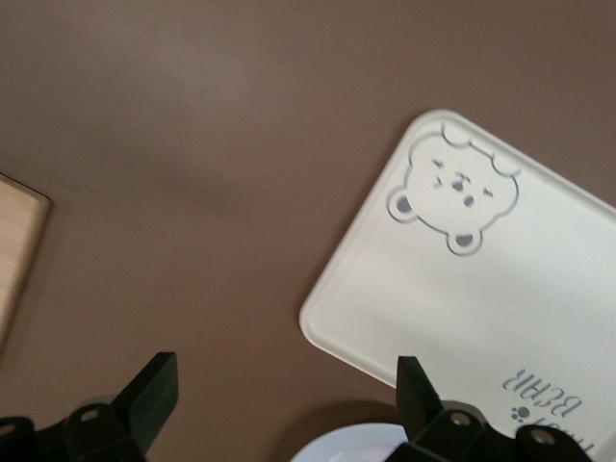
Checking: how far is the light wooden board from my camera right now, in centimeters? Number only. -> 37
